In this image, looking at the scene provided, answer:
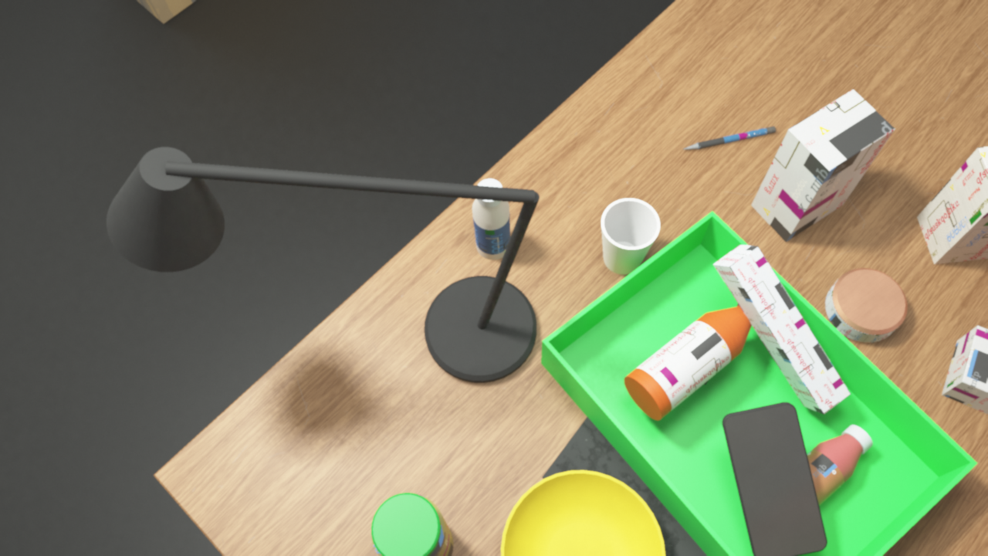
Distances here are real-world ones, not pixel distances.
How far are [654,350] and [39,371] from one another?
4.883ft

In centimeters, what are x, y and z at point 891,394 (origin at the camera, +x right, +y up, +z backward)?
(42.6, -12.6, -88.9)

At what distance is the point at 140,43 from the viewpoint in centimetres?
223.9

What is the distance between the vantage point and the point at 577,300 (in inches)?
39.99

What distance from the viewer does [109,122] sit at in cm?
213.1

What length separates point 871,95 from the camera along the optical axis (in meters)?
1.130

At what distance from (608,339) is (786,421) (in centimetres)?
22.9

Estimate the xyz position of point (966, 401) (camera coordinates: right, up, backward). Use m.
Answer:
(0.533, -0.139, -0.936)

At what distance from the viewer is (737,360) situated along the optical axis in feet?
3.193

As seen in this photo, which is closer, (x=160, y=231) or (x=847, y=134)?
(x=160, y=231)

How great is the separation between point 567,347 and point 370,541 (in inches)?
12.32

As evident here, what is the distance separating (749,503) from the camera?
2.783ft

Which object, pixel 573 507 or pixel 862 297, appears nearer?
pixel 573 507

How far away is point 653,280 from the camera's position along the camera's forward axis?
40.16 inches

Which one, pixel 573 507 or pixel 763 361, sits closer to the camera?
pixel 573 507

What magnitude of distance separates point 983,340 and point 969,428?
0.101 meters

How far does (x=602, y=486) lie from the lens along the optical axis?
0.887m
